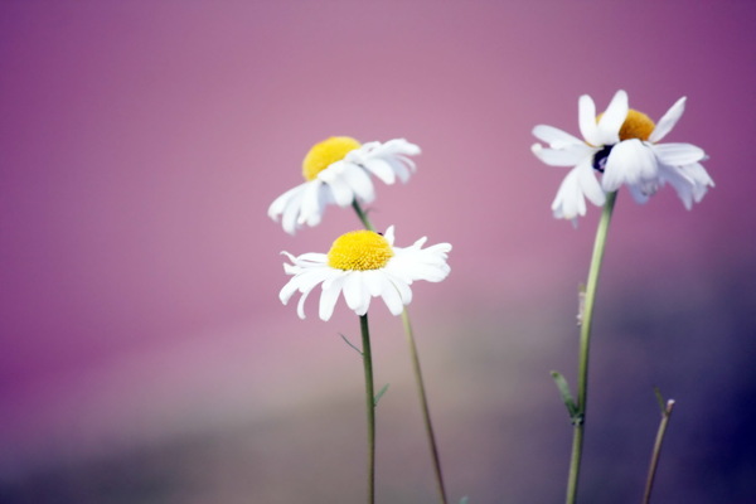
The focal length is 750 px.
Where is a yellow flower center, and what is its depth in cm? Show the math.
Location: (359, 251)
Opposite edges: (328, 255), (391, 248)
Apparent size = √((391 - 328)² + (255 - 248)²) = 63 px
True size ≈ 1.6 cm
Distance from the camera = focal length × true size / apparent size = 750 × 1.6 / 63 = 19.0 cm
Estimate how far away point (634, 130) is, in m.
0.201
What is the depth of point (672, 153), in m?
0.196
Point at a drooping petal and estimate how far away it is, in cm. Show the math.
Location: (562, 154)
Opposite edges: (534, 154), (592, 151)
Apparent size = √((592 - 534)² + (154 - 151)²) = 58 px
True size ≈ 1.5 cm
Distance from the camera = focal length × true size / apparent size = 750 × 1.5 / 58 = 19.4 cm
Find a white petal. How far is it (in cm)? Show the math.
Location: (678, 154)
Opposite edges: (654, 151), (704, 155)
Apparent size = √((704 - 654)² + (155 - 151)²) = 50 px
True size ≈ 1.3 cm
Distance from the camera = focal length × true size / apparent size = 750 × 1.3 / 50 = 19.5 cm
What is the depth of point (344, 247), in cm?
19.6
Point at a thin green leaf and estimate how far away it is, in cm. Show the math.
Location: (567, 396)
Opposite edges: (555, 371), (578, 421)
Apparent size = √((578 - 555)² + (421 - 371)²) = 55 px
True size ≈ 1.4 cm
Distance from the camera = focal length × true size / apparent size = 750 × 1.4 / 55 = 19.1 cm
